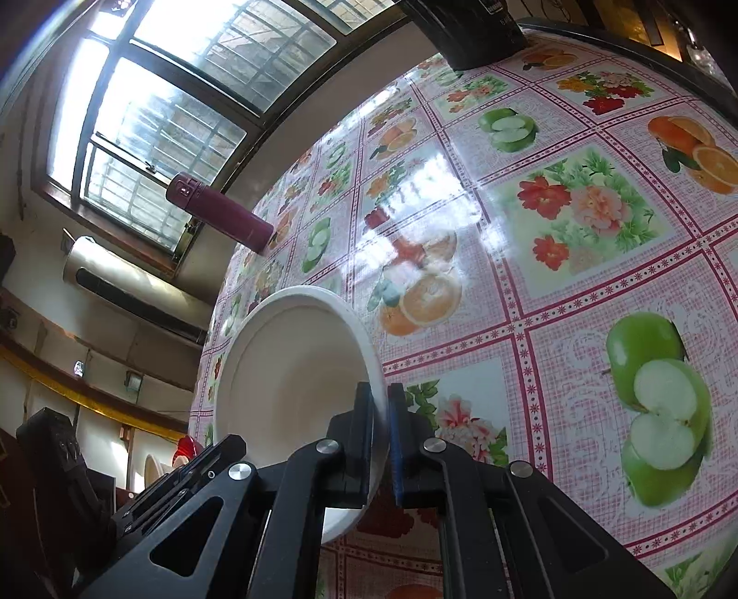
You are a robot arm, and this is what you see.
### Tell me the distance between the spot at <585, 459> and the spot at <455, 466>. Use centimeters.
7.2 centimeters

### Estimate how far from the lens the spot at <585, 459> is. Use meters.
0.085 meters

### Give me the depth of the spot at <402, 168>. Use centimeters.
27.5 centimeters

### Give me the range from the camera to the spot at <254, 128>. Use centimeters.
112.0 centimeters

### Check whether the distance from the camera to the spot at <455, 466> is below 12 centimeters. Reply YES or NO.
YES

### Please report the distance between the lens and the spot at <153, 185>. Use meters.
1.283 meters

